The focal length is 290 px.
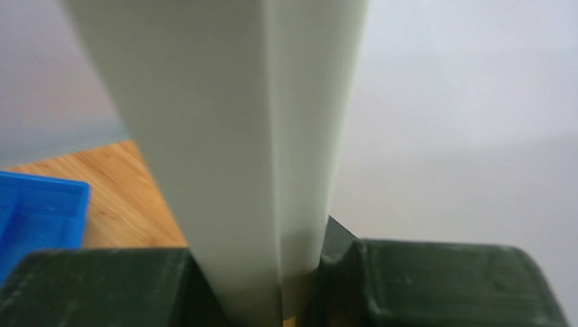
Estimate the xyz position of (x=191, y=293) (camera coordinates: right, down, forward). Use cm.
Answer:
(-1.0, 1.4, 3.2)

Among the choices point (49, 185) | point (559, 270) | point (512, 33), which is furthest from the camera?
point (559, 270)

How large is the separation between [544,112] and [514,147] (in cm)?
7.3

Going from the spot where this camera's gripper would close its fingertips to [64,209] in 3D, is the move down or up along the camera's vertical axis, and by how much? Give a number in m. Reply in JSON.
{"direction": "down", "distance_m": 0.065}

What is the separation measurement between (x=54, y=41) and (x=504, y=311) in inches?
27.93

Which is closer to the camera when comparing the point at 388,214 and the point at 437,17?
the point at 437,17

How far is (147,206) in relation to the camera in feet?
2.053

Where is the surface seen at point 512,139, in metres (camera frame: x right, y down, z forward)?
(0.416, -0.042, 0.533)

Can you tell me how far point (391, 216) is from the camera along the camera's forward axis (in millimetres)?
647

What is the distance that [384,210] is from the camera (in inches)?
25.56

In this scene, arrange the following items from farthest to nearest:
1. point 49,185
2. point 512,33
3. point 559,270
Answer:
1. point 559,270
2. point 512,33
3. point 49,185

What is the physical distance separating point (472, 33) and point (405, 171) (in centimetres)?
28.2

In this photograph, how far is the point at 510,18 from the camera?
1.644 ft

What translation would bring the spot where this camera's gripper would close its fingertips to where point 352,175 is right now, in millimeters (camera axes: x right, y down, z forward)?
(155, 12, 508)

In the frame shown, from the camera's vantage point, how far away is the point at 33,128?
23.27 inches

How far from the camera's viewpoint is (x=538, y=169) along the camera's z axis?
52.8cm

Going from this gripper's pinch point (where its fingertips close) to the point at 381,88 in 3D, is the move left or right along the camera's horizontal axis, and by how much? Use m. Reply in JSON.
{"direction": "right", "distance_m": 0.200}

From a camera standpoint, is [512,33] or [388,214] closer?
[512,33]

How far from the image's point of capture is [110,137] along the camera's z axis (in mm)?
784

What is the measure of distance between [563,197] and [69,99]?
989mm

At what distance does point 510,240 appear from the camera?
0.567m

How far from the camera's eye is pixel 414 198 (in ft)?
2.028

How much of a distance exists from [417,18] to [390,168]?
0.296 m

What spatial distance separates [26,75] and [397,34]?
0.694m

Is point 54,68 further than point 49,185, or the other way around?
point 54,68

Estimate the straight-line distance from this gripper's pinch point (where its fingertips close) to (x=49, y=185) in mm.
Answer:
489

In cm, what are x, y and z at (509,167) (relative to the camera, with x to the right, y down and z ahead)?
(41.9, 1.1, 54.3)
